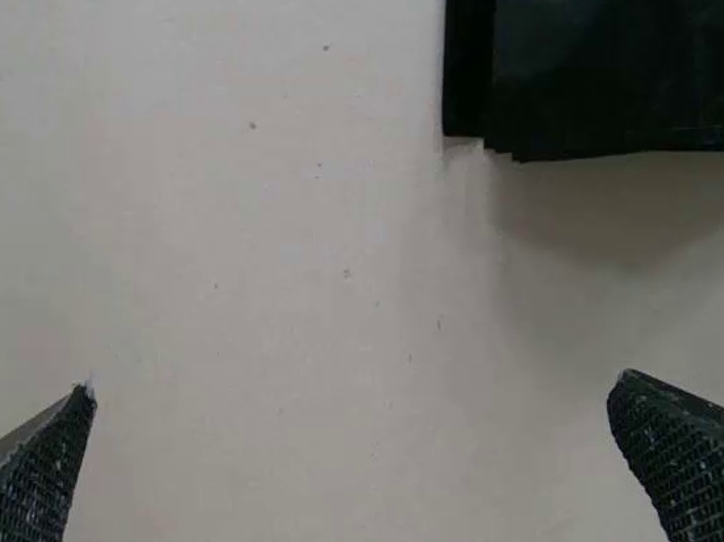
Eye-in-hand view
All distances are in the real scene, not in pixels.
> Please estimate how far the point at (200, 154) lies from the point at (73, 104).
0.106 meters
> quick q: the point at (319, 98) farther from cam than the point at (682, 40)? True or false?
true
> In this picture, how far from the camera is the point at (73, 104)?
0.503 meters
